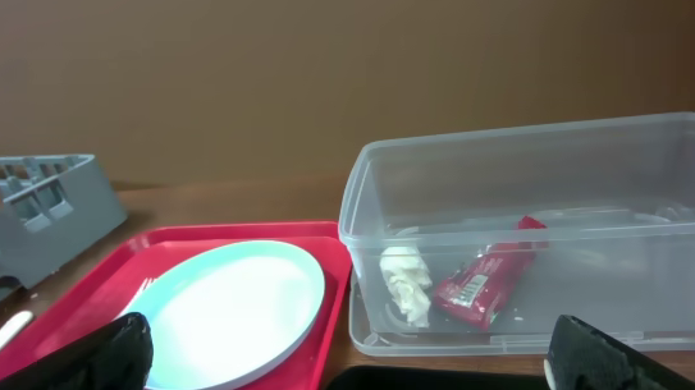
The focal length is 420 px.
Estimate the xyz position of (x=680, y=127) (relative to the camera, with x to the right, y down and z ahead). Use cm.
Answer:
(30.2, -6.1, 36.8)

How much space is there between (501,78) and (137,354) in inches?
21.70

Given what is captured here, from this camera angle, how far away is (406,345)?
31.7 centimetres

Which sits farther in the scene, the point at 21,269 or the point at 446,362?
the point at 21,269

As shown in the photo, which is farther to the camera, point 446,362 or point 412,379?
point 446,362

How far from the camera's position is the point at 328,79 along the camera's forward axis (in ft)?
1.893

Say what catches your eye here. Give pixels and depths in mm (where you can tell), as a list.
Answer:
- red snack wrapper (489, 281): 281 mm
- clear tub (559, 145)

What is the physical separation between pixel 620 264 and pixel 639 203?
20.0 centimetres

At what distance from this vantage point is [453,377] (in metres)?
0.243

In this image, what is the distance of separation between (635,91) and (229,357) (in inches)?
22.49

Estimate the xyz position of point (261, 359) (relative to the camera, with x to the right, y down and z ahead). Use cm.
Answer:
(-6.7, 12.9, 32.8)

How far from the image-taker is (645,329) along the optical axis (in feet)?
0.929

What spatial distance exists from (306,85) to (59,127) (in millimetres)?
428

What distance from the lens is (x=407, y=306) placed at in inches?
12.34

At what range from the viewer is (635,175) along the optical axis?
15.83 inches

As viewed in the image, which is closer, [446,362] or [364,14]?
[446,362]

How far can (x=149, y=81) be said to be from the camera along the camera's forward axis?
61.6 cm

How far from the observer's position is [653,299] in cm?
27.1
